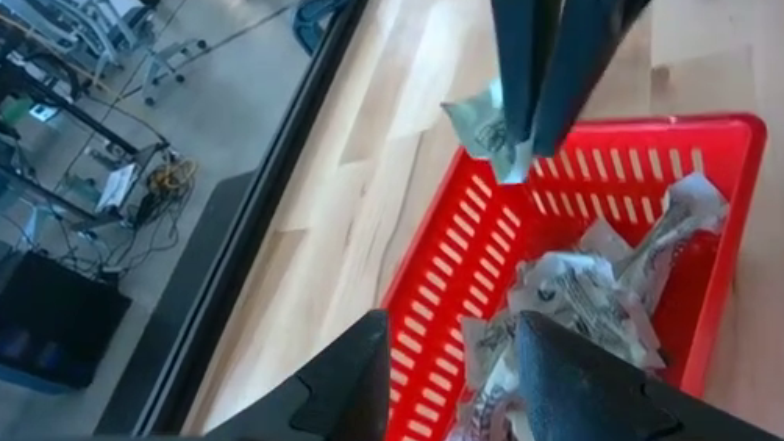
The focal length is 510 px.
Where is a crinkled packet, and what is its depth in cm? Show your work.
Position in the image: (697, 202)
Endpoints: (629, 289), (713, 184)
Apparent size = sqrt((713 - 629)**2 + (289 - 184)**2) = 134 px
Actual size ~ 4.6 cm
Depth = focal length * actual size / apparent size = 510 * 4.6 / 134 = 17.5 cm
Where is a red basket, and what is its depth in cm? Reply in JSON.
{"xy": [492, 224], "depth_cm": 23.2}
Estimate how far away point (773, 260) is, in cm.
18.2
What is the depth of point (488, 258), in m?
0.231
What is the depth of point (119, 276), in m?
2.615
